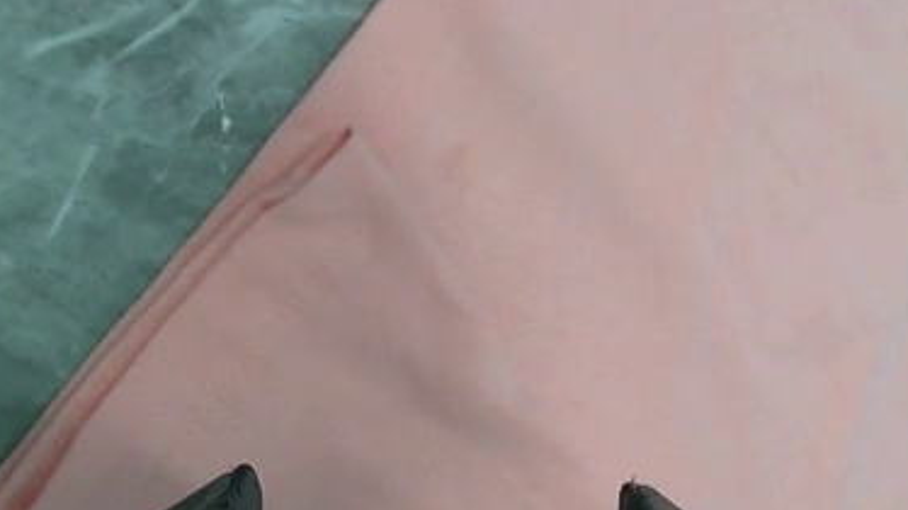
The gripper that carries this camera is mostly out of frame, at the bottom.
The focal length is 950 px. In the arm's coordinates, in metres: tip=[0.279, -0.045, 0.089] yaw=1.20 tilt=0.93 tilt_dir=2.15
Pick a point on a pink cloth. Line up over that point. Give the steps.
Pink cloth: at (659, 193)
Where the gripper would land: (239, 418)
Gap right in the picture ≈ 0.128 m
Gap up in the picture ≈ 0.052 m
Picture right, in the arm's axes = (cos(yaw), sin(yaw)) = (cos(1.20), sin(1.20)) = (0.362, 0.932)
Picture up, in the arm's axes = (-sin(yaw), cos(yaw)) = (-0.932, 0.362)
Move = gap right × picture right + gap up × picture up = 0.128 × (0.362, 0.932) + 0.052 × (-0.932, 0.362) = (-0.002, 0.138) m
Target = tip + move = (0.279, -0.045) + (-0.002, 0.138) = (0.277, 0.093) m
Length of the move = √((-0.002)² + 0.138²) = 0.138 m
Lined up to begin with (within 0.02 m)? 0.138 ≥ 0.02, so no
